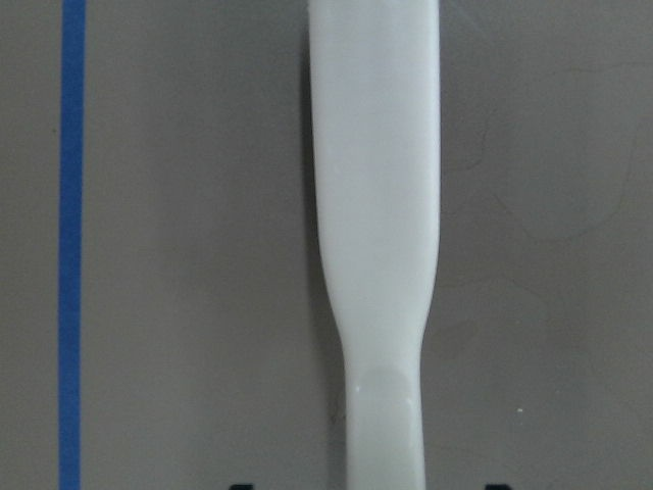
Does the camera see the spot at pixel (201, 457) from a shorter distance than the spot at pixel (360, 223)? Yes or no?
no
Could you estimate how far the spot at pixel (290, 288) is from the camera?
about 20.3 centimetres
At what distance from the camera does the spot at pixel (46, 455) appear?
about 21.3 centimetres
